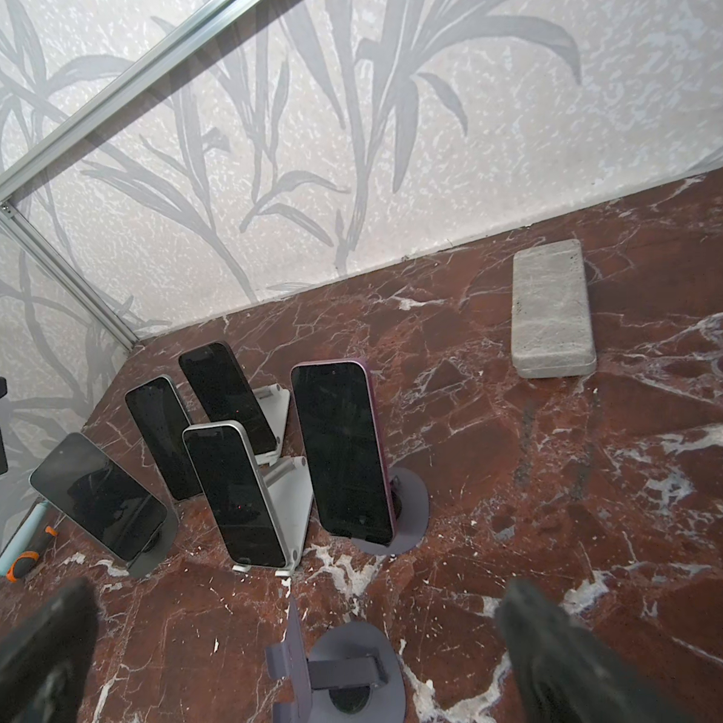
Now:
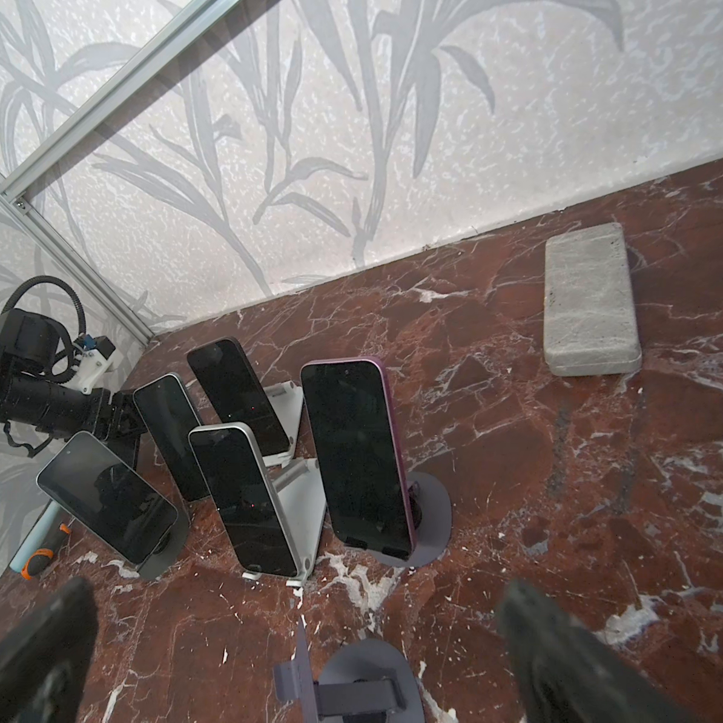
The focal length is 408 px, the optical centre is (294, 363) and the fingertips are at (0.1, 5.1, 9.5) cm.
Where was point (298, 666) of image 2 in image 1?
[289, 646]
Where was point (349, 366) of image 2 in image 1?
[337, 367]
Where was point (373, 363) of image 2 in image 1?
[359, 364]
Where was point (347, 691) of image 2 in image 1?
[336, 667]
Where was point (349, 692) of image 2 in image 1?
[338, 668]
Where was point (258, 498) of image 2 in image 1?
[245, 498]
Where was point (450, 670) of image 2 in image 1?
[428, 646]
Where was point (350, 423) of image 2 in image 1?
[336, 422]
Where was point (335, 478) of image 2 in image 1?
[322, 474]
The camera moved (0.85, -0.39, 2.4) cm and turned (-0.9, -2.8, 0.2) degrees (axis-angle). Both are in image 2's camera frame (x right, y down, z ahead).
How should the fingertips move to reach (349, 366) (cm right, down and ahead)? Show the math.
Match in image 1: (337, 367)
Lens distortion: small
Without the rotation = (337, 367) rotated by (0.9, 2.8, -0.2) degrees = (357, 360)
Parallax in x = 357 - 349 = 8 px, too small to triangulate
Depth by eye ≈ 29.0 cm
Right of the camera = (x - centre x) * depth / focal length = (349 - 294) * 29.0 / 408 = 3.9 cm
Down from the camera = (y - centre y) * depth / focal length = (366 - 363) * 29.0 / 408 = 0.2 cm
Offset = (right, down, depth) - fingertips = (3.9, 0.2, 29.0) - (0.1, 5.1, 9.5) = (3.8, -4.9, 19.5) cm
Would the fingertips close on that exact spot? no
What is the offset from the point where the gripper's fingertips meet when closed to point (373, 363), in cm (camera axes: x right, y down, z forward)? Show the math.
Match in image 1: (359, 364)
Lens distortion: small
Without the rotation = (359, 364) rotated by (0.9, 2.8, -0.2) degrees = (380, 357)
Parallax in x = 380 - 373 = 7 px, too small to triangulate
Depth by eye ≈ 27.8 cm
Right of the camera = (x - centre x) * depth / focal length = (373 - 294) * 27.8 / 408 = 5.4 cm
Down from the camera = (y - centre y) * depth / focal length = (363 - 363) * 27.8 / 408 = 0.0 cm
Offset = (right, down, depth) - fingertips = (5.4, 0.0, 27.8) - (0.1, 5.1, 9.5) = (5.3, -5.1, 18.3) cm
Would the fingertips close on that exact spot? no
